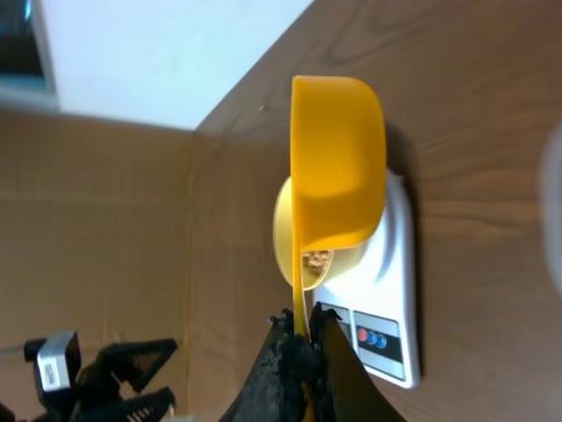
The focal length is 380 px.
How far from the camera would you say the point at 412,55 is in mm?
366

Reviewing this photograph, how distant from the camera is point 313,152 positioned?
10.8 cm

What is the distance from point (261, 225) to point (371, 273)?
1.103 ft

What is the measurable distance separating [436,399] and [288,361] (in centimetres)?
31.3

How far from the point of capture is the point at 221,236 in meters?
0.86

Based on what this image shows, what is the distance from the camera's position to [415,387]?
0.35 meters

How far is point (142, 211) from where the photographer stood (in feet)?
3.48

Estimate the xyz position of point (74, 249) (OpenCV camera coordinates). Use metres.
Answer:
(-0.525, 0.097, 0.981)

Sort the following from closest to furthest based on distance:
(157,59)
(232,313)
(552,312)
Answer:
(552,312), (157,59), (232,313)

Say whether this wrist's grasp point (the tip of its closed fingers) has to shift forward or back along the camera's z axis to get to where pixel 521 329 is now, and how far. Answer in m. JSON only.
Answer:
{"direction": "forward", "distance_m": 0.167}

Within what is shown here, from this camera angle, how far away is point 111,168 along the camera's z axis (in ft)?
3.39

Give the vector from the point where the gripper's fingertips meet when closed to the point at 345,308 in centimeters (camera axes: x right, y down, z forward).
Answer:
(6.7, 7.1, 31.4)

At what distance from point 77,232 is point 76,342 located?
67.2 cm

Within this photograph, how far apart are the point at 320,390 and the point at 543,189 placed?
0.26 metres

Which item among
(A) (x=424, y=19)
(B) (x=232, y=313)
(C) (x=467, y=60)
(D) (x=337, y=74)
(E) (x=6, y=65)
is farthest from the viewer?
(E) (x=6, y=65)

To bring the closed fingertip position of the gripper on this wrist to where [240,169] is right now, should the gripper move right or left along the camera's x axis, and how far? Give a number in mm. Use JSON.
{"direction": "left", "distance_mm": 84}

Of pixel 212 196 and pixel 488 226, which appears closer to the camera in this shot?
pixel 488 226

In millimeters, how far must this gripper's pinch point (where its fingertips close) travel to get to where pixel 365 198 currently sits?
47

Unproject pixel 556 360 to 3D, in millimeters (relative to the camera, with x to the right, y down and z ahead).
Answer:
(181, 98, 241)

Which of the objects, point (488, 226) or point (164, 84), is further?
point (164, 84)

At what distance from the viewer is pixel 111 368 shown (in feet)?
1.47

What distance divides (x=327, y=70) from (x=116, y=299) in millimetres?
829

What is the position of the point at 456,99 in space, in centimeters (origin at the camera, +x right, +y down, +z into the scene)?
(15.0, -9.6, 31.9)

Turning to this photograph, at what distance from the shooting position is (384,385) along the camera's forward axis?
0.38 meters

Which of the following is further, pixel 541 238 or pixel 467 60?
pixel 467 60

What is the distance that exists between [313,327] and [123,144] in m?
1.08

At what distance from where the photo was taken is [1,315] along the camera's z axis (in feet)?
2.98
